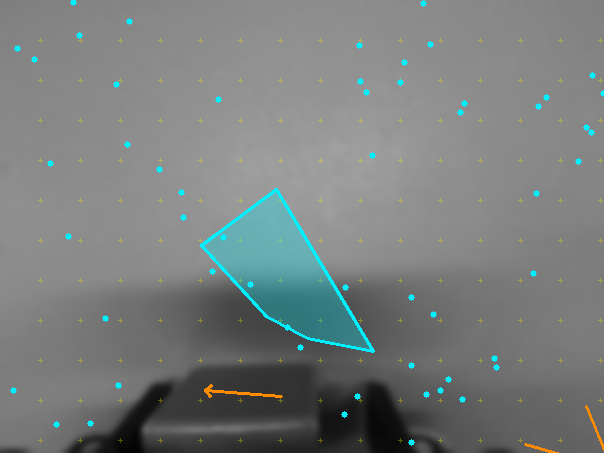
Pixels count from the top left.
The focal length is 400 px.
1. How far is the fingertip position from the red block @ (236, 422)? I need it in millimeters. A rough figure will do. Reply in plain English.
roughly 60 mm
